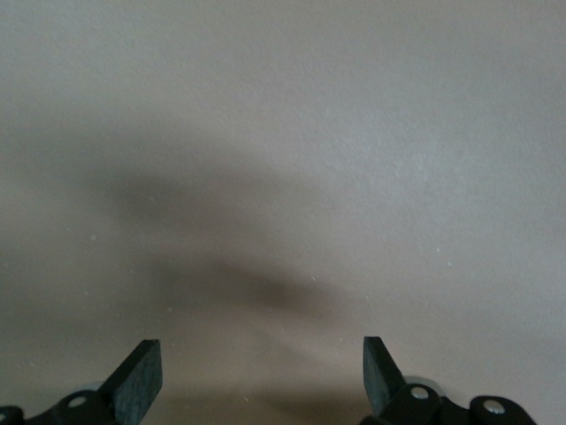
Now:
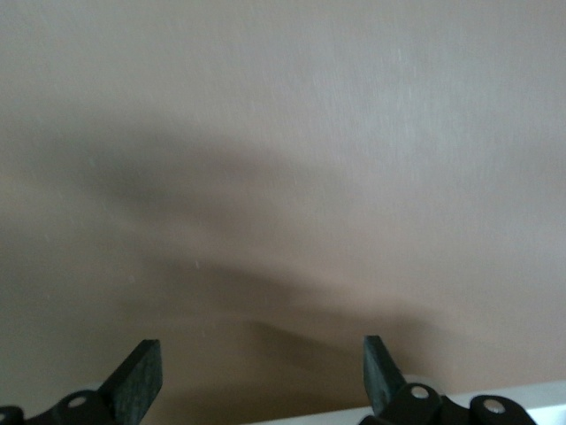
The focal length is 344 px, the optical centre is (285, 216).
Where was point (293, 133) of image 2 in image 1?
[343, 306]
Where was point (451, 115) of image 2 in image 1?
[475, 303]
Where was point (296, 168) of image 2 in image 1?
[342, 334]
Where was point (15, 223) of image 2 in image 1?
[94, 354]
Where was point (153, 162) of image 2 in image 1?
[222, 318]
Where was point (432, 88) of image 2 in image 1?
[462, 281]
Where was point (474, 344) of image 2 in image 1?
out of view
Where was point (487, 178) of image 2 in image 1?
[502, 355]
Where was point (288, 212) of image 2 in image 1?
[331, 367]
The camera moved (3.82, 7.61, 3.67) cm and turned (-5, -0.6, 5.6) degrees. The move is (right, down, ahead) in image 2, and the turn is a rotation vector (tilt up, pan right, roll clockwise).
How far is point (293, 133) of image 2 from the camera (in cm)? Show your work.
Match in image 1: (343, 306)
Lens distortion: small
Without the rotation = (343, 306) rotated by (5, 0.6, -5.6) degrees = (353, 269)
Disparity in y = 269 − 133 = 136 px
Pixels from centre = 269 − 216 = 53 px
Depth = (focal length × move down − pixels from centre × move ahead) / disparity = (344 × 7.61 − 53 × 3.67) / 136 = (2617.84 − 194.51) / 136 = 2423.33 / 136 = 17.8 cm
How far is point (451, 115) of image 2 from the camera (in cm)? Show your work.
Match in image 1: (475, 303)
Lens distortion: small
Without the rotation = (475, 303) rotated by (5, 0.6, -5.6) degrees = (483, 253)
Disparity in y = 253 − 115 = 138 px
Pixels from centre = 253 − 216 = 37 px
Depth = (focal length × move down − pixels from centre × move ahead) / disparity = (344 × 7.61 − 37 × 3.67) / 138 = (2617.84 − 135.79) / 138 = 2482.05 / 138 = 18.0 cm
